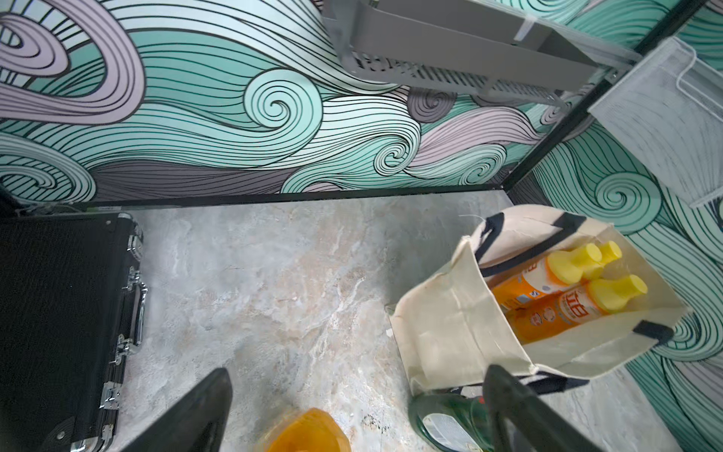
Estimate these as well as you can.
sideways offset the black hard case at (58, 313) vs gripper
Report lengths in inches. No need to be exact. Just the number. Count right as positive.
-15
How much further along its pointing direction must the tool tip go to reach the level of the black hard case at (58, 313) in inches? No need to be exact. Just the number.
7
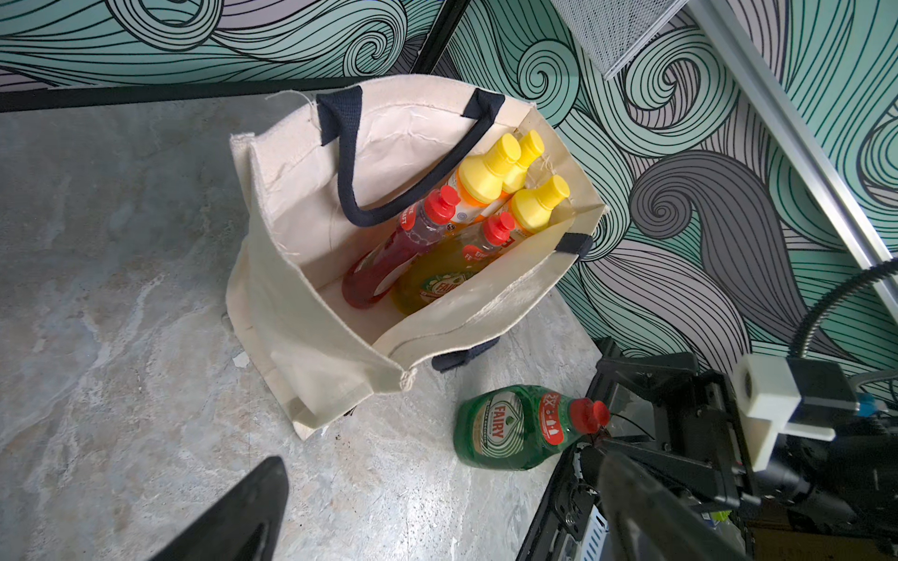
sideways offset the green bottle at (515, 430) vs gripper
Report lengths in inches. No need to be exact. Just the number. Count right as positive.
3
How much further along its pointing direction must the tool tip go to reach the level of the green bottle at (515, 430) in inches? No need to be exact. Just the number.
7
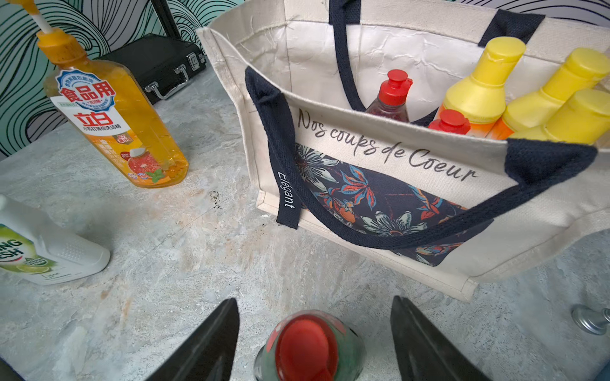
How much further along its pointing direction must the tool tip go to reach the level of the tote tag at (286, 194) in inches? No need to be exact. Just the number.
8
